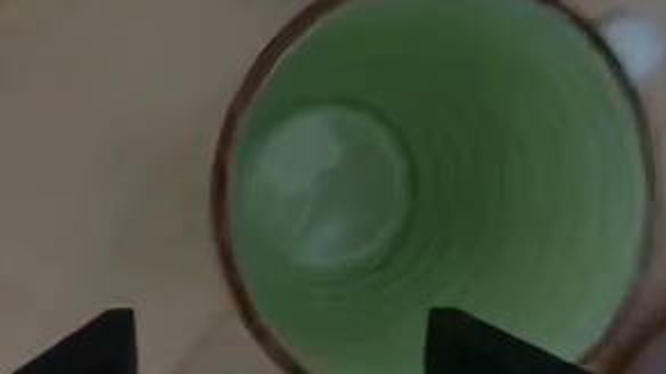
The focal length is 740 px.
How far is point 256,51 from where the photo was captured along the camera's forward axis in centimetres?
23.7

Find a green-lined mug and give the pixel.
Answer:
(436,174)

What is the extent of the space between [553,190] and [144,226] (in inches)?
4.78

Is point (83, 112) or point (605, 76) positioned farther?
point (83, 112)

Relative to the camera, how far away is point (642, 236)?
16.1cm

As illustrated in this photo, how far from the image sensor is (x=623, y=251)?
0.163 metres

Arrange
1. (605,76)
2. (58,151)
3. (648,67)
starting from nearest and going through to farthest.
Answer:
(605,76) → (58,151) → (648,67)

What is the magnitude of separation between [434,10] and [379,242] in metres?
0.104

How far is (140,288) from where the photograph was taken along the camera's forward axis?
0.229 m

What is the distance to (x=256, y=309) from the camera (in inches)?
5.52

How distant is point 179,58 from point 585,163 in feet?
0.409

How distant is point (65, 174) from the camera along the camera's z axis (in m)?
0.222

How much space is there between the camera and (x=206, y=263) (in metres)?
0.235

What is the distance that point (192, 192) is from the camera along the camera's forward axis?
0.765ft

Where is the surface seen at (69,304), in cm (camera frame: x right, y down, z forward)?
(-8.3, 3.7, 22.3)

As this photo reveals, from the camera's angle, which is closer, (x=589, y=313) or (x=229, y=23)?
(x=589, y=313)

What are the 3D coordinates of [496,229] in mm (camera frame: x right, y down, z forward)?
(41, 11, 198)

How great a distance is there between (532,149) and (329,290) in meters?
0.084
